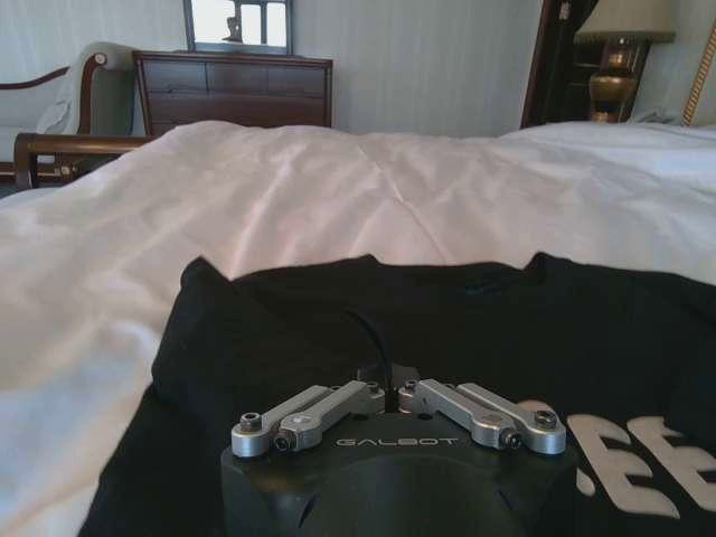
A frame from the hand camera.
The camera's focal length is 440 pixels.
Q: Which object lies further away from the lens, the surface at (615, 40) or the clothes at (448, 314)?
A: surface at (615, 40)
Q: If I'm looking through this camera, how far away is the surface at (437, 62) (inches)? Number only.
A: 129.3
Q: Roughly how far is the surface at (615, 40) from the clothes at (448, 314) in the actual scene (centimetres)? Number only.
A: 249.0
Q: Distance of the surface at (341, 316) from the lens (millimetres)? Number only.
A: 317
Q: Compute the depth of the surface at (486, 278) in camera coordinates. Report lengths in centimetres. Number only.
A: 37.9
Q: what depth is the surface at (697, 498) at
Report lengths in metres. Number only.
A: 0.203
